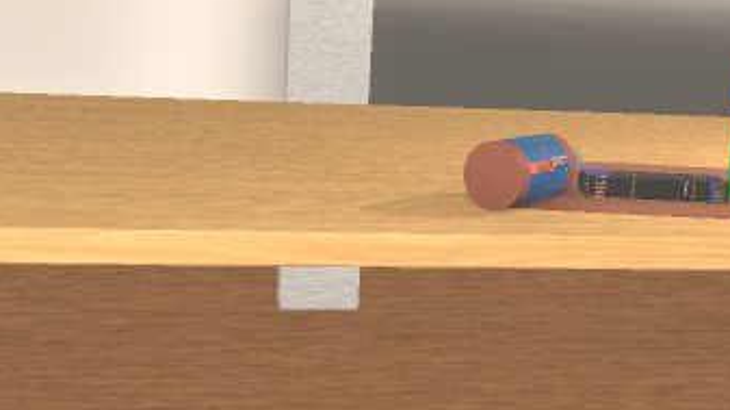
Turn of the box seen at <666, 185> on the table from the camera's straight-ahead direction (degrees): 90
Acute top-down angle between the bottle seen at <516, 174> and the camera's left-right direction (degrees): 50
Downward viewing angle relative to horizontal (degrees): 12
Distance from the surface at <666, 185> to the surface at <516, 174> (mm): 205
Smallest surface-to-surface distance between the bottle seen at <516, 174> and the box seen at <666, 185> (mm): 8
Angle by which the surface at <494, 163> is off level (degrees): 90
